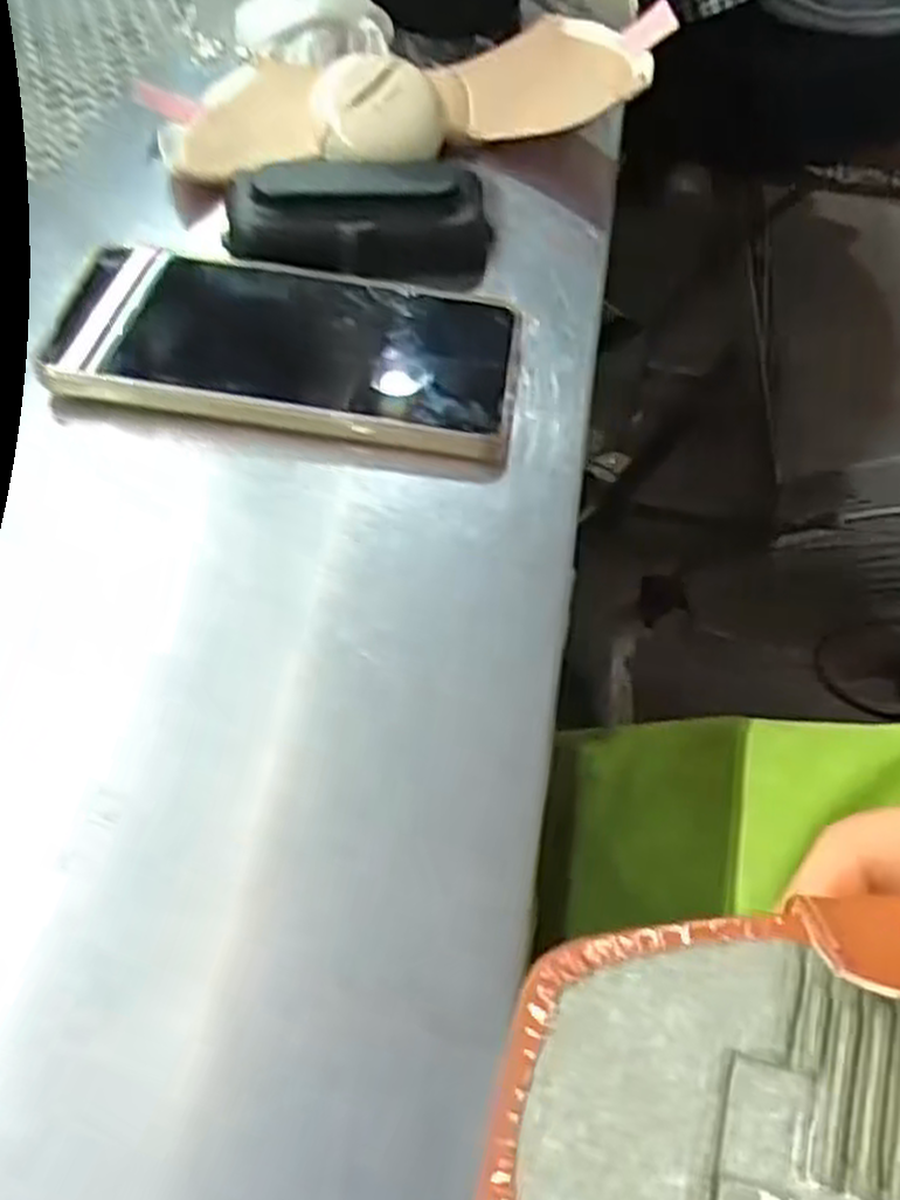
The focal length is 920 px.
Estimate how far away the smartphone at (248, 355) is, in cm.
33.2
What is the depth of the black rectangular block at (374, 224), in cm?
36.8
